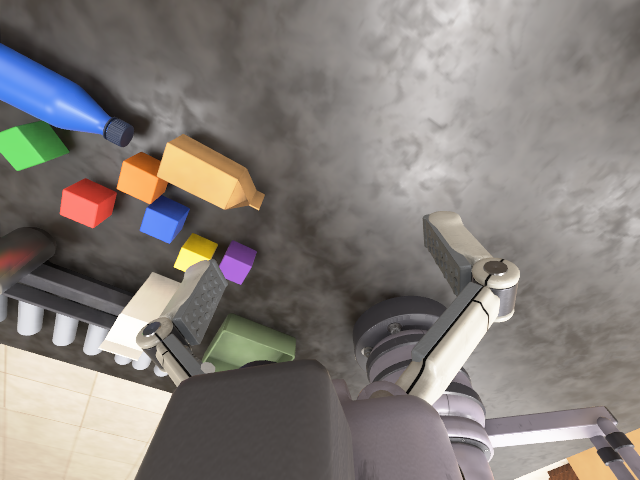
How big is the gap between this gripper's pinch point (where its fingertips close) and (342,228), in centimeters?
33.0

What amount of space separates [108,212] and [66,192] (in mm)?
58

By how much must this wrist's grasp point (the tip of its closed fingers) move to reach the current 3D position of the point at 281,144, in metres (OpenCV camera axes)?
(-0.051, -0.133, 0.257)

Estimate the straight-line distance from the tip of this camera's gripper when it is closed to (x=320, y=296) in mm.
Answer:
417

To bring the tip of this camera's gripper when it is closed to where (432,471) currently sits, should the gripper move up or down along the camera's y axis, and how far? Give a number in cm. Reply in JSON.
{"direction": "down", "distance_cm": 3.0}

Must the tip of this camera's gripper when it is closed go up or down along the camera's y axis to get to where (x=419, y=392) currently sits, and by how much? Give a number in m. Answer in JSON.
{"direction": "down", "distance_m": 0.030}

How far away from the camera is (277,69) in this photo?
1.115 feet

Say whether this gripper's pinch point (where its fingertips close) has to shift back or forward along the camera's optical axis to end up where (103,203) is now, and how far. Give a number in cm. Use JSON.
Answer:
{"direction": "forward", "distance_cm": 26.9}

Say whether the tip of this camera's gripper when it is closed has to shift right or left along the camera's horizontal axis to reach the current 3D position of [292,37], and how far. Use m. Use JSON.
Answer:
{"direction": "left", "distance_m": 0.030}

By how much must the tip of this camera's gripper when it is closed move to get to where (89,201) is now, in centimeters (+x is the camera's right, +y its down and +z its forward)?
(-30.7, -5.6, 25.5)

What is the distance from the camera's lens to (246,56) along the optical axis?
0.333 m

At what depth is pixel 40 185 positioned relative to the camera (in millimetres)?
418

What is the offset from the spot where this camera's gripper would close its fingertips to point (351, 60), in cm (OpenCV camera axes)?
(3.8, -21.4, 20.5)

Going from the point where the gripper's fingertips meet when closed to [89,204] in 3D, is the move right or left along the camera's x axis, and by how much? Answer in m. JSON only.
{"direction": "left", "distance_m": 0.309}

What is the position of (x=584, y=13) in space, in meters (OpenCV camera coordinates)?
(0.286, -0.245, 0.311)

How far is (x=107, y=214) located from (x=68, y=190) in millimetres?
58

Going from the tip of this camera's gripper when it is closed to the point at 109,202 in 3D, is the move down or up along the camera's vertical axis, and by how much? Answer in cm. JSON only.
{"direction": "up", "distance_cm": 5.9}

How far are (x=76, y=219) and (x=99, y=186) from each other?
0.179 feet

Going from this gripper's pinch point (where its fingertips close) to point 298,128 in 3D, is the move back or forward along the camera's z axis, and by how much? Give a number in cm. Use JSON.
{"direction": "forward", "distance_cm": 24.6}

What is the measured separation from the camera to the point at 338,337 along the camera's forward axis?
59.6 cm
